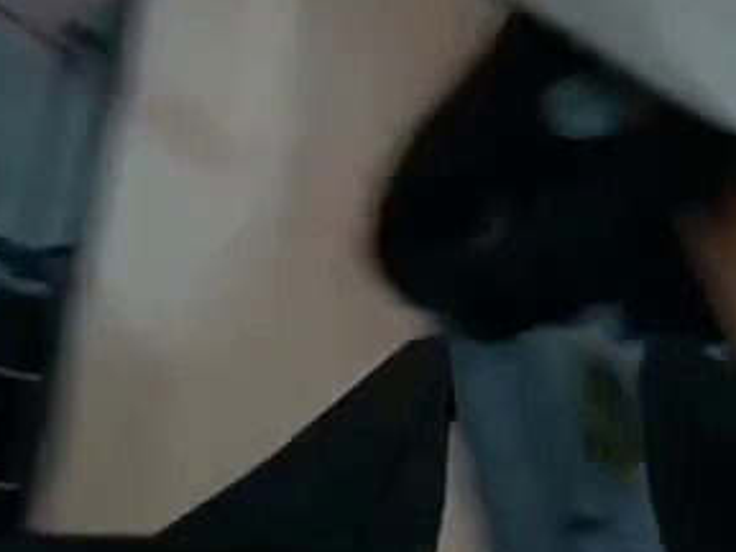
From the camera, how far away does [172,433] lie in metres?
0.297

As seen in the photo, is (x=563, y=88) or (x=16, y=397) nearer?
(x=563, y=88)

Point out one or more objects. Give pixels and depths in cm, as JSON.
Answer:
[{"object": "phone", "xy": [550, 445], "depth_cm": 19.3}]

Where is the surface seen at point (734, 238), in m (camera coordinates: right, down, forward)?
(0.086, -0.009, 0.186)

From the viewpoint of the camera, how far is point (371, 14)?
316 millimetres

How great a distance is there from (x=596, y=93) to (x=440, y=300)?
6.5 cm

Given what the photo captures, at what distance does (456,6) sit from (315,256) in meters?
0.100

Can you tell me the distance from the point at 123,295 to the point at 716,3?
0.854ft

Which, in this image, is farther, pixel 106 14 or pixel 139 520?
pixel 106 14

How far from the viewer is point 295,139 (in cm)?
31.8

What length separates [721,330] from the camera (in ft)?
0.594

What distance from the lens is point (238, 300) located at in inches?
11.89

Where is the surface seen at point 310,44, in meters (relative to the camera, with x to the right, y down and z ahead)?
(-0.023, -0.094, 0.336)

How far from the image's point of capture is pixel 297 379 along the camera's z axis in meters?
0.267

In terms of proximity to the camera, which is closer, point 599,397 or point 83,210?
point 599,397

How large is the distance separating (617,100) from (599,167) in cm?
1.8

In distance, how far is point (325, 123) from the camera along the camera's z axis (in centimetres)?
30.9

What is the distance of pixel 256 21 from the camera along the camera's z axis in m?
0.371
